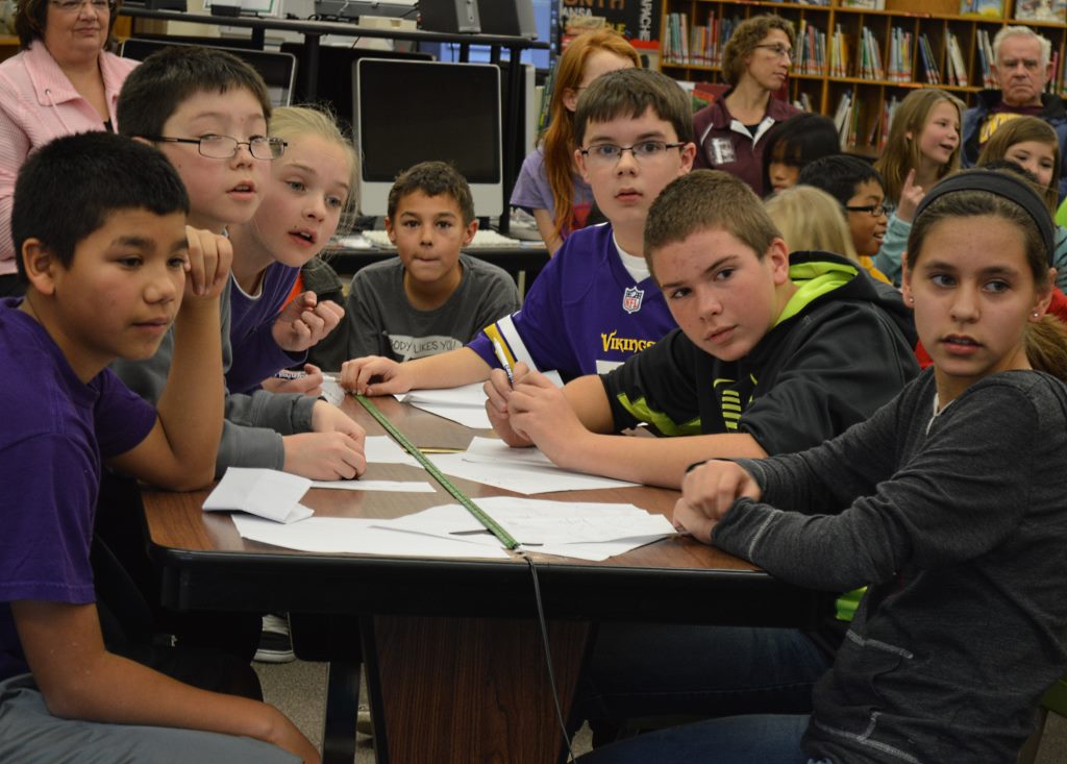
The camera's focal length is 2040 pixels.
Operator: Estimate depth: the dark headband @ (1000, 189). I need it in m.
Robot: 2.618 m
